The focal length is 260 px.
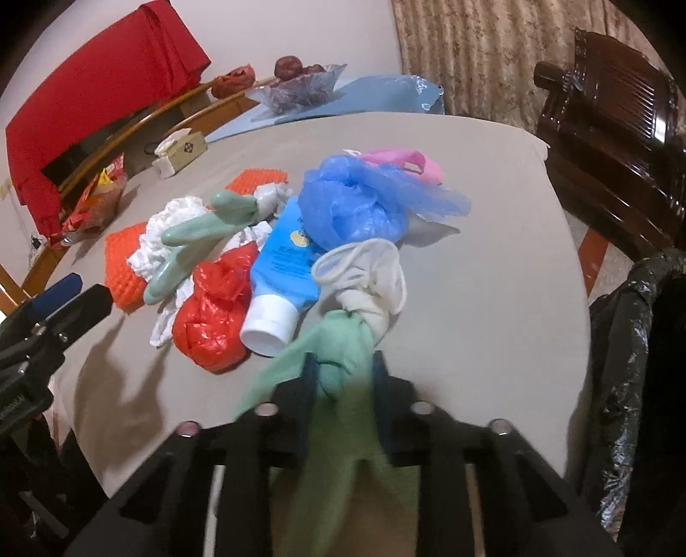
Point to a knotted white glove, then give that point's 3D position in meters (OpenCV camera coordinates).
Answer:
(369, 279), at (0.012, -0.006, 0.121)

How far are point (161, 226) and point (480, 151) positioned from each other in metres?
0.34

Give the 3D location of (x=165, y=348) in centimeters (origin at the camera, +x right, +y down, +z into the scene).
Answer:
(-13.5, 4.3, 16.4)

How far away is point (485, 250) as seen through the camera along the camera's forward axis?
0.518 feet

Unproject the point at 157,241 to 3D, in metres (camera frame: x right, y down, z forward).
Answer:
(-0.155, -0.042, 0.177)

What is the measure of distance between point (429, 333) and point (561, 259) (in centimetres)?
11.9

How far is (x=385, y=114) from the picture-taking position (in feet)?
1.19

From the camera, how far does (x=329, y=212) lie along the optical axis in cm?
14.7

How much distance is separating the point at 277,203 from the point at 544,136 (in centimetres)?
117.2

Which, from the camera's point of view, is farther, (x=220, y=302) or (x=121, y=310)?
(x=121, y=310)

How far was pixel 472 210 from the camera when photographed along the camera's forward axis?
7.24 inches

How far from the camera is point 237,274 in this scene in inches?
5.75

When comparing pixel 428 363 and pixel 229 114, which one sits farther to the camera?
pixel 229 114

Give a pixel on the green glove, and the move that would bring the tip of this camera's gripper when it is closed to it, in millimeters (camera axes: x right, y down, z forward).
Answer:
[339, 364], offset (-3, -6, -21)

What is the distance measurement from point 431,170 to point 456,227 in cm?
5.7

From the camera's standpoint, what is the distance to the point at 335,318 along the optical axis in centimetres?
11.9

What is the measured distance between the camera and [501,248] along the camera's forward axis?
156mm

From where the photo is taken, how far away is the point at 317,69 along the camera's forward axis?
1.587 ft

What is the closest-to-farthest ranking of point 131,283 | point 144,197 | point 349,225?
point 349,225 → point 131,283 → point 144,197
